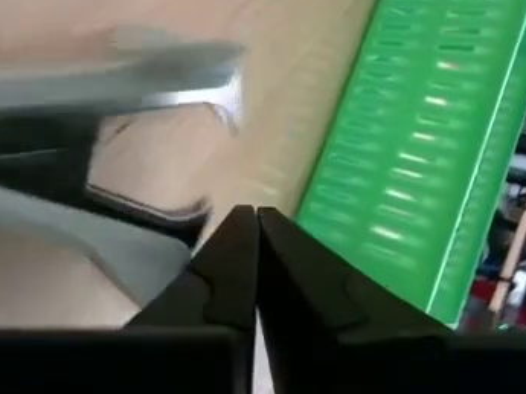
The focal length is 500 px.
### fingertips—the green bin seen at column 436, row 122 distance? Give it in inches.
About 3.7 in.

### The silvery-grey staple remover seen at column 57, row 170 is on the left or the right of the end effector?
Left.

